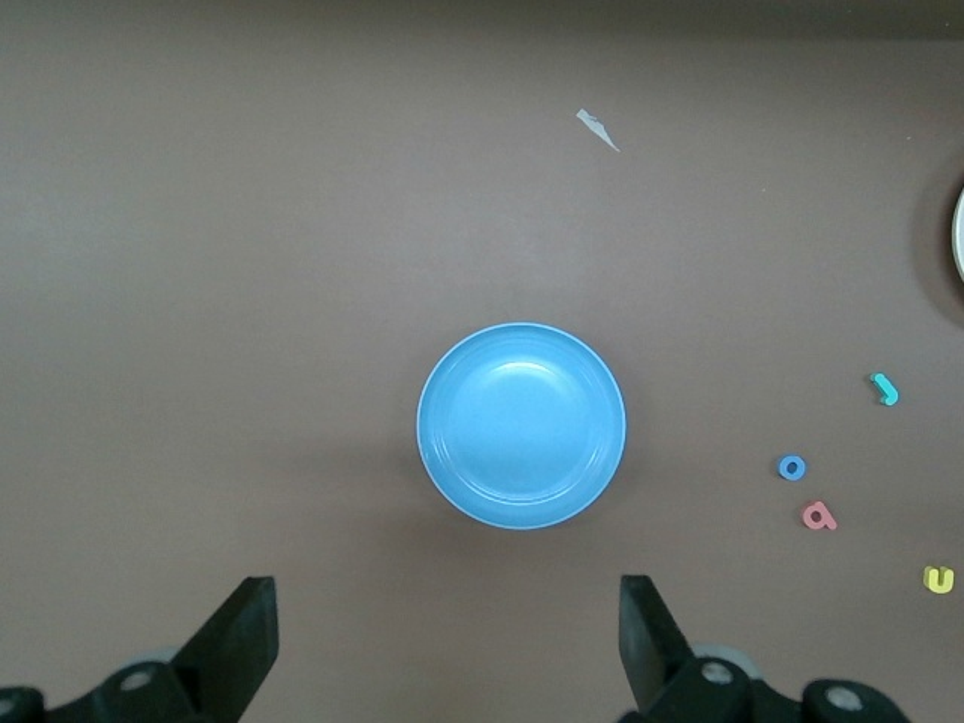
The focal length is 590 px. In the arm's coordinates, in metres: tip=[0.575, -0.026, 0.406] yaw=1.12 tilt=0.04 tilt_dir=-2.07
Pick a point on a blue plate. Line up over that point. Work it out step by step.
Blue plate: at (520, 407)
Spot straight below the gripper: (495, 396)
Error right in the image ≈ 0.024 m
Error up in the image ≈ -0.012 m
Image right, in the arm's axes = (cos(yaw), sin(yaw)) = (cos(1.12), sin(1.12)) = (0.436, 0.900)
Image up, in the arm's axes = (-sin(yaw), cos(yaw)) = (-0.900, 0.436)
Move = error right * image right + error up * image up = 0.024 * (0.436, 0.900) + (-0.012) * (-0.900, 0.436) = (0.021, 0.016) m
Goal = tip + move = (0.575, -0.026) + (0.021, 0.016) = (0.596, -0.010) m
Distance to move = sqrt(0.021^2 + 0.016^2) = 0.026 m
Lined up already (within 0.02 m)? 0.026 >= 0.02, so no
